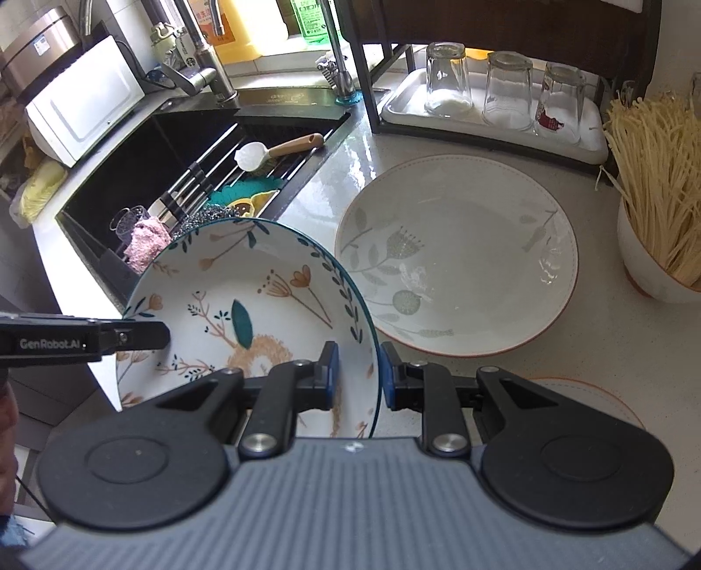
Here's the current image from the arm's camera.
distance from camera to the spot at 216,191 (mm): 518
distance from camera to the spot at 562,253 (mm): 208
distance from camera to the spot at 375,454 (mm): 53
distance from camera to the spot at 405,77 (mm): 454
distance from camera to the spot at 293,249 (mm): 167
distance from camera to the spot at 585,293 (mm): 216
